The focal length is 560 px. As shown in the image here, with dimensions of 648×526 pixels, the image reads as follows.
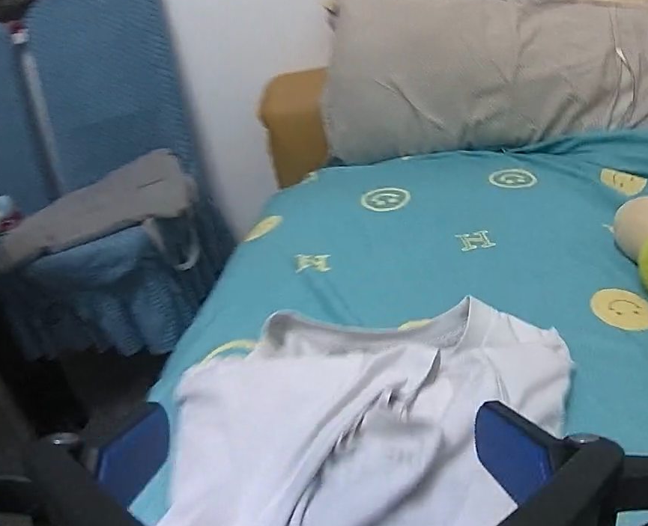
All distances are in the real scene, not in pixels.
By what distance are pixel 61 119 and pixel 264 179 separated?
0.526 meters

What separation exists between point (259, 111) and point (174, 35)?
0.304 m

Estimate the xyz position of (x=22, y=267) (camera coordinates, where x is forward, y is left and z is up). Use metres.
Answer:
(0.925, 0.558, -0.005)

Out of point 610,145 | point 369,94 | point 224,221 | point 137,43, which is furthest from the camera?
point 224,221

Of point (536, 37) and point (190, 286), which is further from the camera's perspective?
point (190, 286)

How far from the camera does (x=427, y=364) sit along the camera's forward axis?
0.425 metres

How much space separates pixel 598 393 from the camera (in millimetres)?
403

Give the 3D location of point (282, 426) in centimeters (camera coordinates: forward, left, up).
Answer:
(41.1, 3.2, -12.5)

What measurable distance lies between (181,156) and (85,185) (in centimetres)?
26.5

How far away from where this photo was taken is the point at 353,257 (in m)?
0.701

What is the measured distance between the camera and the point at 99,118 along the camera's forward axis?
47.71 inches

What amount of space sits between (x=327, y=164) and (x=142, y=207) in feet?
1.189

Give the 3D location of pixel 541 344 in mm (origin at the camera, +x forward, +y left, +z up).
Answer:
(423, -175, -65)

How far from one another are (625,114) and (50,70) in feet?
4.056

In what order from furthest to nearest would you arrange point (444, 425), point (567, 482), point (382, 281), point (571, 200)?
point (571, 200), point (382, 281), point (444, 425), point (567, 482)

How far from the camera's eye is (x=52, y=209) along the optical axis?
3.691 feet

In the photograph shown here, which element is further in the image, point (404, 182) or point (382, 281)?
point (404, 182)

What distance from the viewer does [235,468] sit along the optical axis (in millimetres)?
386

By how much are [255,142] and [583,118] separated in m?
0.718

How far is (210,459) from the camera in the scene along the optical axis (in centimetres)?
40.2

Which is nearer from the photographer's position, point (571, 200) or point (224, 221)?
point (571, 200)

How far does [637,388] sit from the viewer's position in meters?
0.398

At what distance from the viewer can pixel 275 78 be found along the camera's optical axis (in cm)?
114.0
